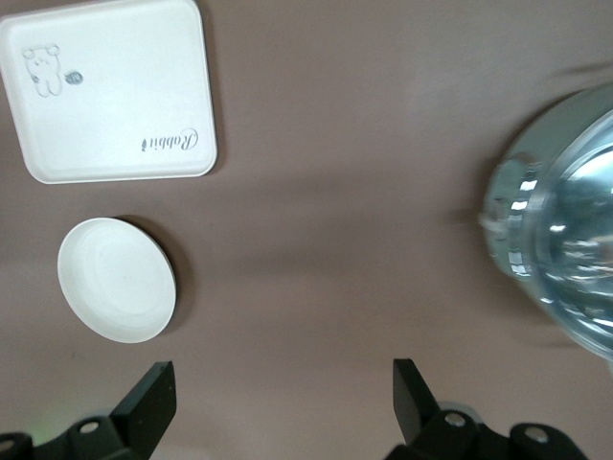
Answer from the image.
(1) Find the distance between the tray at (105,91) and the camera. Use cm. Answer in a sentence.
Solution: The estimated depth of the tray at (105,91) from the camera is 49.1 cm.
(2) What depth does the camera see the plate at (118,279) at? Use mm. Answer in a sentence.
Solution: The depth of the plate at (118,279) is 577 mm.
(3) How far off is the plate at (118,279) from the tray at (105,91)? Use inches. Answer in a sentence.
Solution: The segment joining the tray at (105,91) and the plate at (118,279) has a length of 10.9 in.
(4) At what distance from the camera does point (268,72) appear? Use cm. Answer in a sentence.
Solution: Point (268,72) lies at roughly 44.0 cm from the camera.
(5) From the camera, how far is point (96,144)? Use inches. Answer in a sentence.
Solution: Point (96,144) appears at a camera distance of 20.3 in.
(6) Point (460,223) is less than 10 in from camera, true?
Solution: No.
